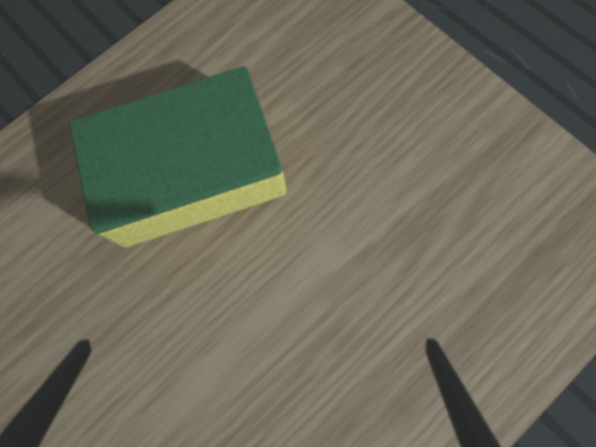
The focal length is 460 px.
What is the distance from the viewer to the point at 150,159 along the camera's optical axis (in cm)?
22.9

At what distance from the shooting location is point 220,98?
0.236m

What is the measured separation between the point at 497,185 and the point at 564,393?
110 mm

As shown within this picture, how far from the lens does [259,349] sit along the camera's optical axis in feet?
0.792

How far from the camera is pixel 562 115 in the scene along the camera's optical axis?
10.66 inches

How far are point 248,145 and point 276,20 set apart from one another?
11.3cm

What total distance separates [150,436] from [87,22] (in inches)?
10.22

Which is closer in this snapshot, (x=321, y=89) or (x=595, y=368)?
(x=595, y=368)

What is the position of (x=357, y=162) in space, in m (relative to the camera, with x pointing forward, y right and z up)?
(0.266, 0.034, 0.035)

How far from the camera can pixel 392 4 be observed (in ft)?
0.961

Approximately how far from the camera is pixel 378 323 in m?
0.243

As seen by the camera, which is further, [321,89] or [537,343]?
[321,89]

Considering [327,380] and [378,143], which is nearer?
[327,380]

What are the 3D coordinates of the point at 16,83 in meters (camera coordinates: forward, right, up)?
(0.291, -0.182, 0.090)

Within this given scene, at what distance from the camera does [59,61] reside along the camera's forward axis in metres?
0.294

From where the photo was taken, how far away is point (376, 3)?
294mm

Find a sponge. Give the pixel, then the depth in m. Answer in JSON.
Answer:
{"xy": [176, 159], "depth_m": 0.228}

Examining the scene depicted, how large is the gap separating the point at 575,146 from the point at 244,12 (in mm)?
217
